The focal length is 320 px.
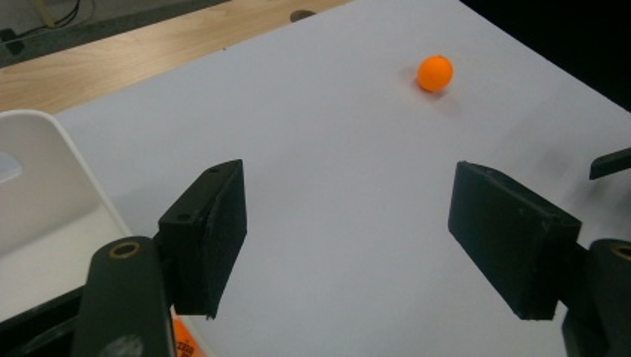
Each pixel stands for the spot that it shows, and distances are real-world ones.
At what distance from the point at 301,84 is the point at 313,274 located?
209mm

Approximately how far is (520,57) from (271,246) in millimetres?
462

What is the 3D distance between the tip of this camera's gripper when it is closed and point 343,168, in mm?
197

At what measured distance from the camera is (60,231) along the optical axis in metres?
0.231

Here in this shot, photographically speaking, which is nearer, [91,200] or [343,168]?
[91,200]

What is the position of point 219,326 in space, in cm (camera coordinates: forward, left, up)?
(22.2, 6.5, -10.3)

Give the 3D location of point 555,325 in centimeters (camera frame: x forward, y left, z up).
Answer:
(26.5, -20.0, -12.2)

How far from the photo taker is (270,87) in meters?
0.347

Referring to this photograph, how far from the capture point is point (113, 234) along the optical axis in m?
0.236

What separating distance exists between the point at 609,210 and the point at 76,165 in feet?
1.617

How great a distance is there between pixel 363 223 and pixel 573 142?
0.309m

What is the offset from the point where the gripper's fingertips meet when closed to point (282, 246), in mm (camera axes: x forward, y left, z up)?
(146, 36, -48)

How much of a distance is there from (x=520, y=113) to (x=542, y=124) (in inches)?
1.18

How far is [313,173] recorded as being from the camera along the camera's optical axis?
30.0 cm

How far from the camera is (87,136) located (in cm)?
28.1

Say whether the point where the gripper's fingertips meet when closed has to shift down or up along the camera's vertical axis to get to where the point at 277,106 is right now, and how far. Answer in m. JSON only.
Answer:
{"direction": "up", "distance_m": 0.081}

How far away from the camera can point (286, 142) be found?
1.027 feet

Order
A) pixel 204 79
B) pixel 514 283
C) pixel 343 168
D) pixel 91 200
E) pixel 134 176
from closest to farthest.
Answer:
pixel 514 283, pixel 91 200, pixel 134 176, pixel 343 168, pixel 204 79

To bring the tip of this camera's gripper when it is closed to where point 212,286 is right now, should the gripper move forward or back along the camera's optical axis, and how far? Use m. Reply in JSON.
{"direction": "back", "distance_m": 0.039}

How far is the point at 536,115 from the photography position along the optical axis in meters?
0.407

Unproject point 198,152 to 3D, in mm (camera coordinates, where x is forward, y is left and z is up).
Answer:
(290, 104, 23)

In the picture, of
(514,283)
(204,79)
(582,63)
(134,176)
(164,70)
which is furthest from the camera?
(582,63)

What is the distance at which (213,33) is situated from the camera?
1.340 ft

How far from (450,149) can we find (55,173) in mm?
346

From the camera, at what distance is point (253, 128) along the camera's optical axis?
0.315 m

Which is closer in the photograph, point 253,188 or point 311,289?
point 311,289
